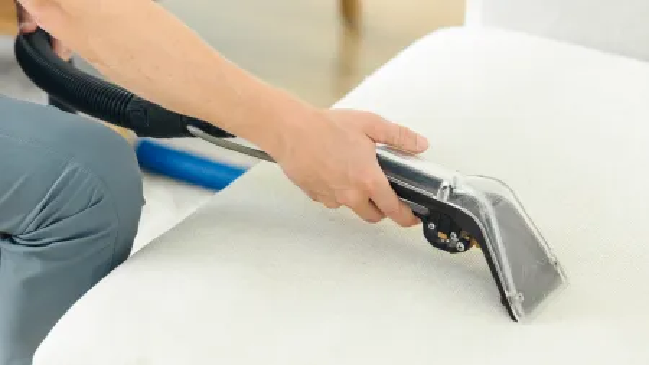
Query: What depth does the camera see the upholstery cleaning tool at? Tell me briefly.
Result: It's 850mm away.
